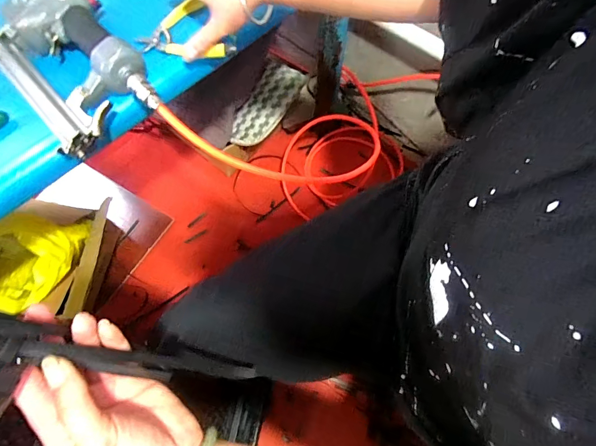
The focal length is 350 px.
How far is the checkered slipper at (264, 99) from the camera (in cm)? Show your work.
Edges: (292, 67), (239, 146)
Actual size across the view ~ 23.9 cm
Apparent size = sqrt((292 - 239)**2 + (146 - 67)**2) = 95 px
Depth = focal length * actual size / apparent size = 350 * 23.9 / 95 = 88.1 cm
